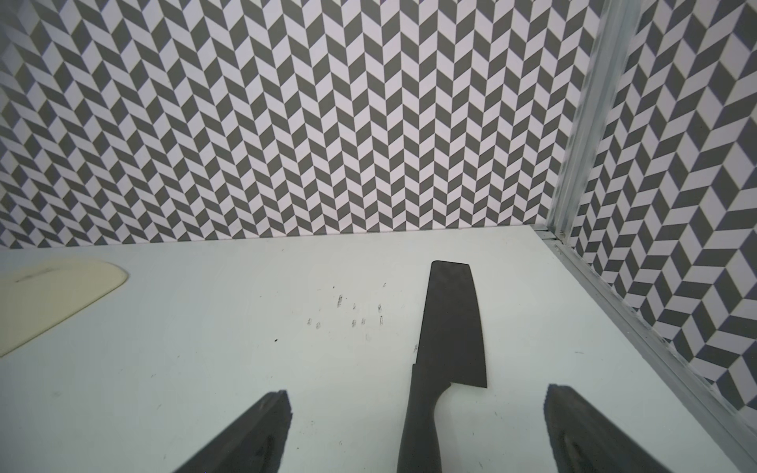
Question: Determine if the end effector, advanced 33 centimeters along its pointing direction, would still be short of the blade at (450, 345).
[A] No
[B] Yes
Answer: A

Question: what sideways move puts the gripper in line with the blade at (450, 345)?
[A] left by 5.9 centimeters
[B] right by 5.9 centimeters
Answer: B

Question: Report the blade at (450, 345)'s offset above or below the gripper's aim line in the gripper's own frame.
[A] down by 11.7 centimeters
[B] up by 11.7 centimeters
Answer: A

